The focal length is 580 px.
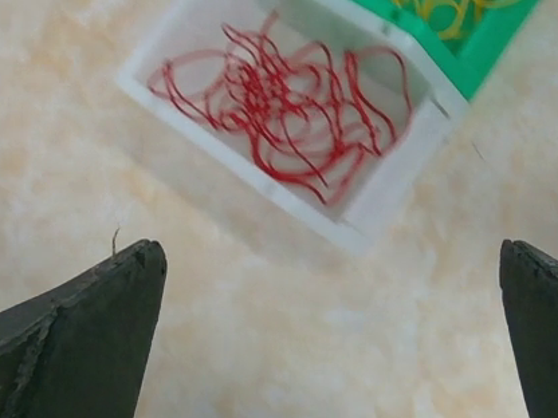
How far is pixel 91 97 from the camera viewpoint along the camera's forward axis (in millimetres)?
452

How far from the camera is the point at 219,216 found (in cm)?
41.0

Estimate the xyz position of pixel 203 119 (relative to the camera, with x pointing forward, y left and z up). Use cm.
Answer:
(38.7, 4.9, 5.9)

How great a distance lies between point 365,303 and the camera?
0.375m

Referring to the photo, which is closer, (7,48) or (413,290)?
(413,290)

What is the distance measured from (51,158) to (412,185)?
27.0 cm

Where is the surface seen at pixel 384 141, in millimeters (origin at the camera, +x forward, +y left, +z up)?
(384, -71, 46)

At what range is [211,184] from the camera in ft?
1.362

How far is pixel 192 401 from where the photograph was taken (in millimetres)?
393

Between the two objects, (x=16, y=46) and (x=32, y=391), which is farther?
(x=16, y=46)

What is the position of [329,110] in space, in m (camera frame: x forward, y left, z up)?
(0.396, -0.035, 0.068)

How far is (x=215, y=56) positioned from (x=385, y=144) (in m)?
0.128

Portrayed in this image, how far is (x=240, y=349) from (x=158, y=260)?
0.827 feet

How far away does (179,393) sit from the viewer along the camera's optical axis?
396 mm

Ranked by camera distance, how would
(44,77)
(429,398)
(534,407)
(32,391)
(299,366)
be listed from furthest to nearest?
(44,77) → (299,366) → (429,398) → (534,407) → (32,391)

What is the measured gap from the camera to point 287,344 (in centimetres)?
38.3

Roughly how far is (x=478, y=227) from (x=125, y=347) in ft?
0.941

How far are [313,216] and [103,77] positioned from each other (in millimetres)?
225

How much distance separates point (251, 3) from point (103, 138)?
15.1cm

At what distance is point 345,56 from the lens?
38.8 centimetres

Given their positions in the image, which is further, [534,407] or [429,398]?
[429,398]

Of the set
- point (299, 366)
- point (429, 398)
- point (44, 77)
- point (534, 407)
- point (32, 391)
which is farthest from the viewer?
point (44, 77)

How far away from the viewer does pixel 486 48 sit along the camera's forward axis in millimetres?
345
